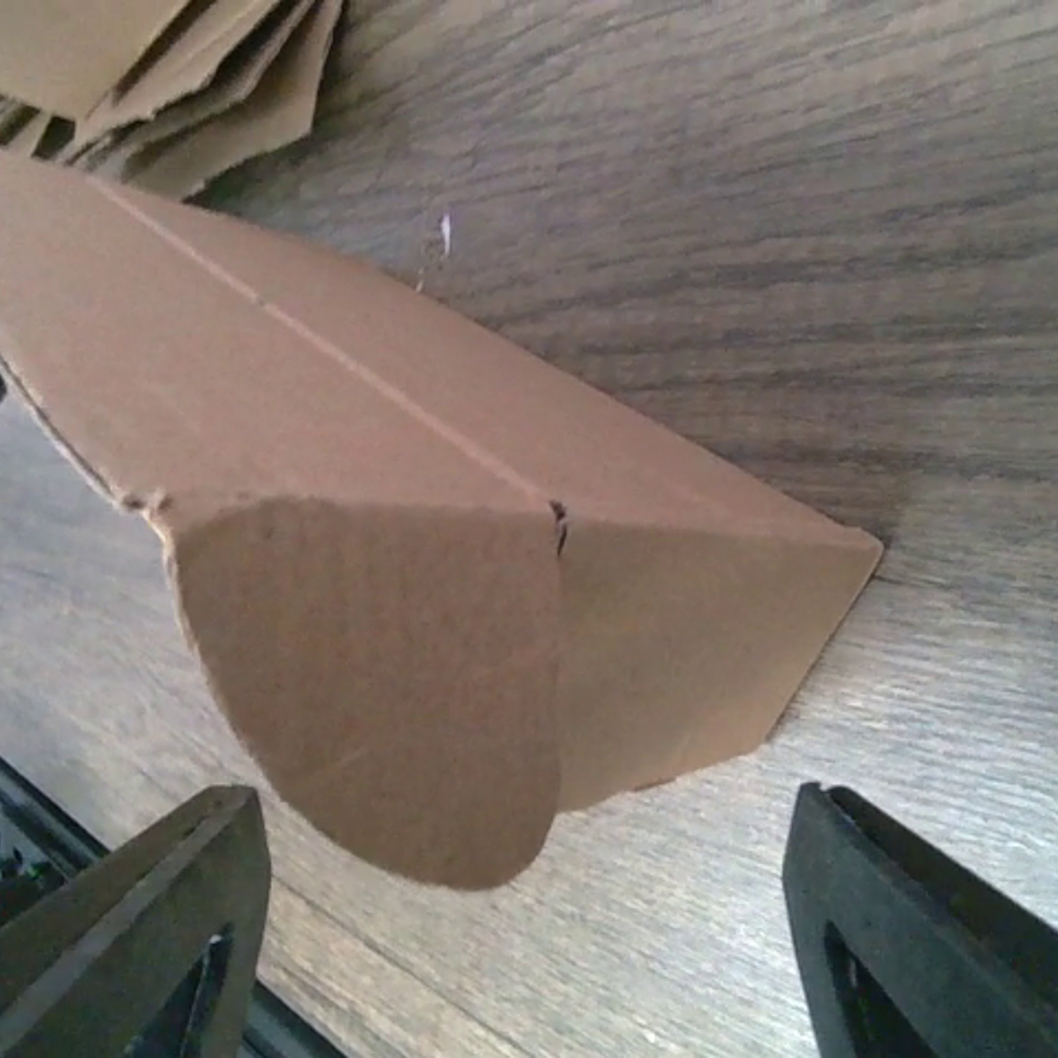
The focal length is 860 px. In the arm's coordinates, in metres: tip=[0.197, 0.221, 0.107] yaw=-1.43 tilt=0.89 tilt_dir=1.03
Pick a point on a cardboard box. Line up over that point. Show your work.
Cardboard box: pixel (486, 605)
Going straight down, the gripper lands at: (527, 839)
Error right in the picture ≈ 0.004 m
Error up in the picture ≈ 0.026 m
Picture right, in the arm's axes = (cos(yaw), sin(yaw)) = (cos(-1.43), sin(-1.43)) = (0.140, -0.990)
Picture up, in the arm's axes = (-sin(yaw), cos(yaw)) = (0.990, 0.140)
Move = error right × picture right + error up × picture up = 0.004 × (0.140, -0.990) + 0.026 × (0.990, 0.140) = (0.026, 0.000) m
New position = tip + move = (0.197, 0.221) + (0.026, 0.000) = (0.223, 0.221) m
Length of the move = √(0.026² + 0.000²) = 0.026 m
Lined up before moving (within 0.02 m)? 0.026 ≥ 0.02, so no
